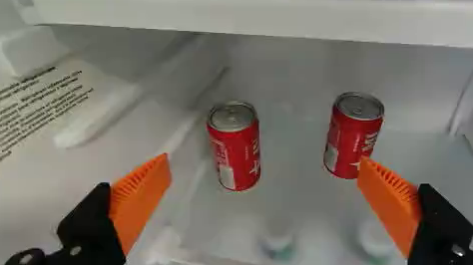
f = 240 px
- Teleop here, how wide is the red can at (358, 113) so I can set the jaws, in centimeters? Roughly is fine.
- 5cm
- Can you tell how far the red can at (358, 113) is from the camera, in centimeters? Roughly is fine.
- 27cm
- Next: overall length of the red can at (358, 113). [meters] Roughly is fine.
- 0.11m
